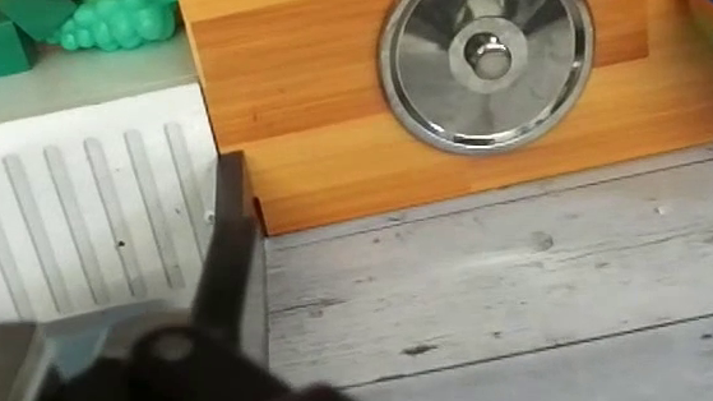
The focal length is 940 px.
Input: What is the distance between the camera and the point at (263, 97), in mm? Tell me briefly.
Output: Around 409 mm.
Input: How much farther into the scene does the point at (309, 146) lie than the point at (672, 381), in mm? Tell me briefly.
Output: I'd say 74 mm.
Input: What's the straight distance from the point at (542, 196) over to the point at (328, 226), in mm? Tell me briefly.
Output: Around 104 mm, point to point.
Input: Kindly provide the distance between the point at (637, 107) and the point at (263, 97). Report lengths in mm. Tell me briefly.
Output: About 171 mm.
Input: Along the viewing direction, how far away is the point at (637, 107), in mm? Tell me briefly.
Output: Roughly 428 mm from the viewpoint.
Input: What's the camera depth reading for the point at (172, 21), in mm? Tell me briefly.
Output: Looks like 463 mm.
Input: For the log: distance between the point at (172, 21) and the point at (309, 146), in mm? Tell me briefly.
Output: Straight line: 104 mm.
